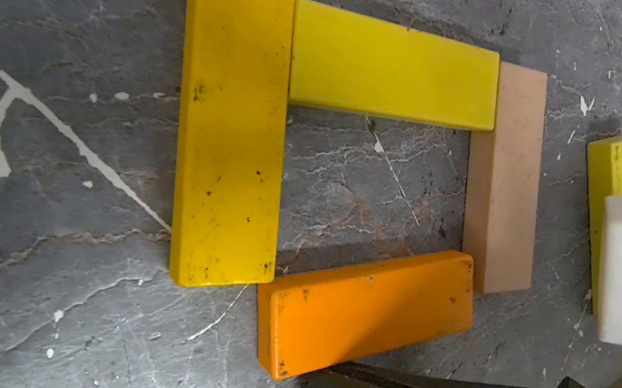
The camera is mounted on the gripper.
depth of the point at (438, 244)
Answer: The depth is 20 cm.
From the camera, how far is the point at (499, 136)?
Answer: It's roughly 19 cm from the lens.
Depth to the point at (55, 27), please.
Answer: Maybe 14 cm.
